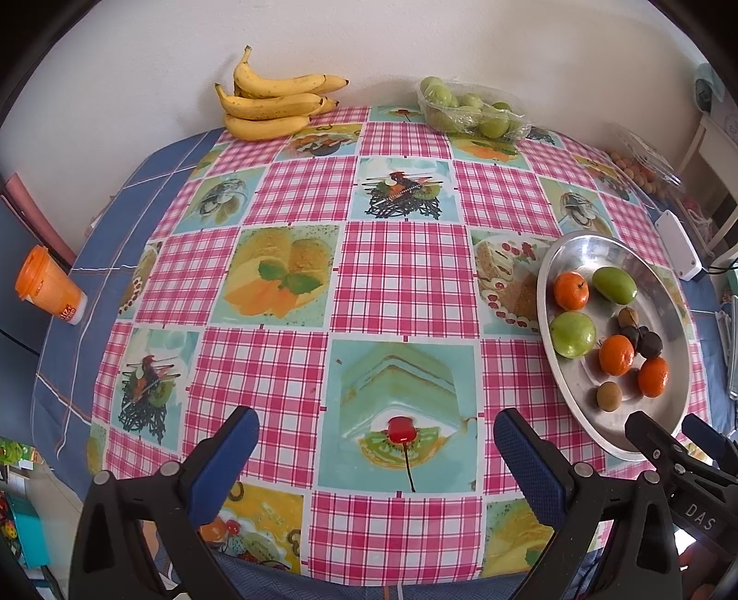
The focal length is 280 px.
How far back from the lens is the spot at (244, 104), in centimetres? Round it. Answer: 32cm
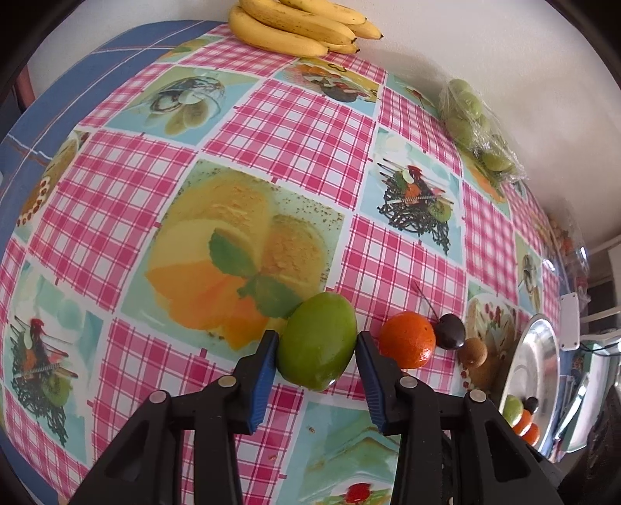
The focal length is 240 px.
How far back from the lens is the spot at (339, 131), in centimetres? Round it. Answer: 19cm
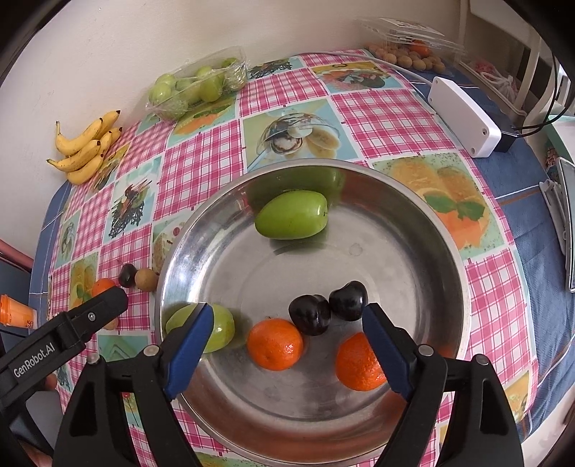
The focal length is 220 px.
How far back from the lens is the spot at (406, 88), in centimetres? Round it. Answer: 22cm
